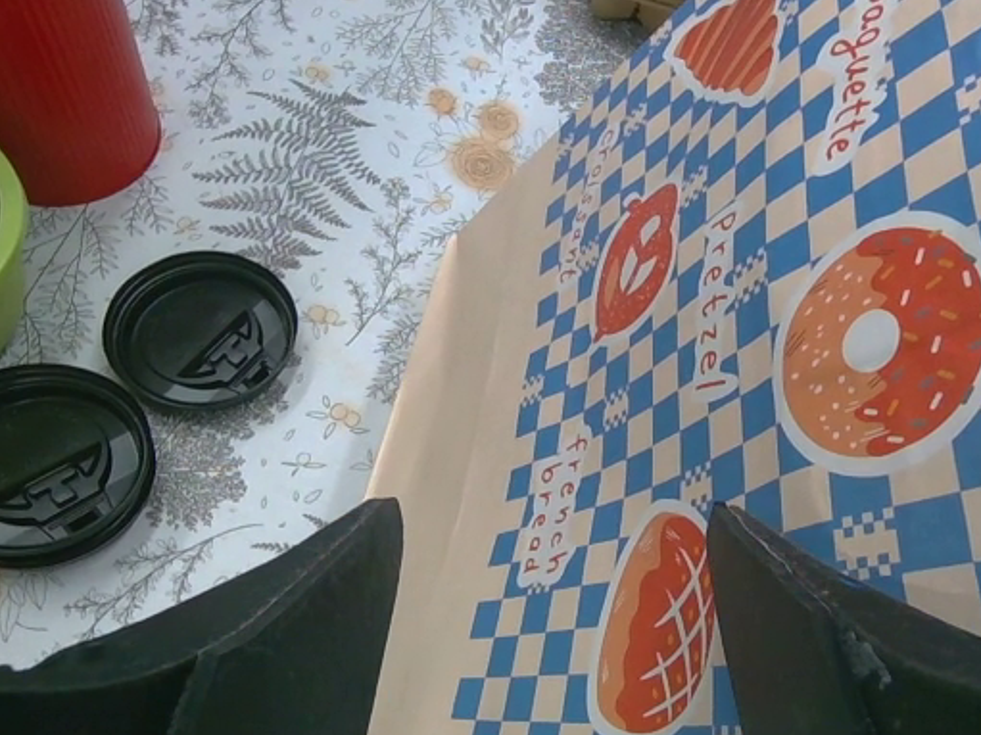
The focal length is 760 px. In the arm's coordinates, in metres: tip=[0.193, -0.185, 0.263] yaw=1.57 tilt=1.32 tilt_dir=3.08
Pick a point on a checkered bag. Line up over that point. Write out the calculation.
Checkered bag: pixel (774, 288)
Where the gripper would land: (475, 615)
Offset right in the picture ≈ 0.047 m
Offset up in the picture ≈ 0.055 m
Picture right, in the arm's axes = (cos(yaw), sin(yaw)) = (cos(1.57), sin(1.57)) = (0.001, 1.000)
Picture up, in the arm's axes = (-sin(yaw), cos(yaw)) = (-1.000, 0.001)
Move = offset right × picture right + offset up × picture up = 0.047 × (0.001, 1.000) + 0.055 × (-1.000, 0.001) = (-0.055, 0.047) m
Goal = tip + move = (0.193, -0.185) + (-0.055, 0.047) = (0.138, -0.138) m
Distance to move = √((-0.055)² + 0.047²) = 0.072 m
Lined up before the move (within 0.02 m)? 0.072 ≥ 0.02, so no
